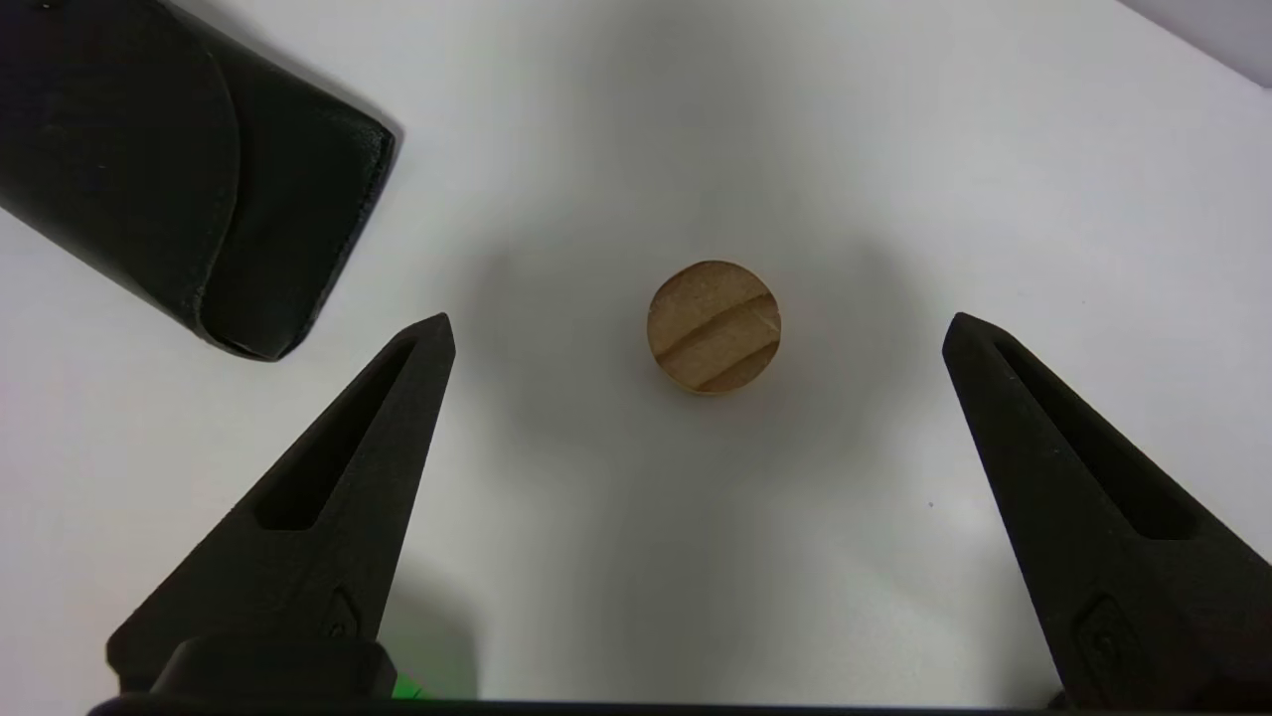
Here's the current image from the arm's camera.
49 millimetres wide hole, the wooden knob pass or not
(yes/no)
Yes.
i need the depth for the wooden knob
Give it in mm.
163
